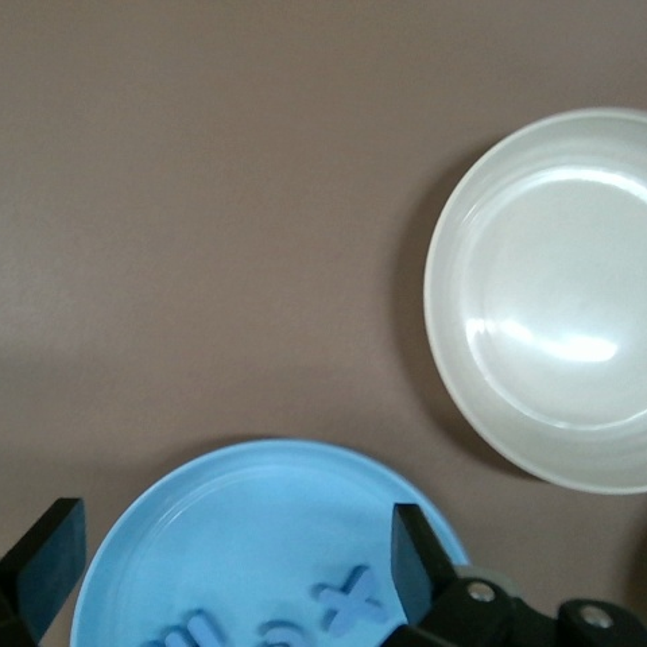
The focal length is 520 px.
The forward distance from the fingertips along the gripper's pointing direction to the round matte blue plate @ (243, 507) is 0.101 metres.
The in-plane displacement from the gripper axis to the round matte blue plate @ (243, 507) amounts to 0.005 metres to the left and 0.038 metres down.
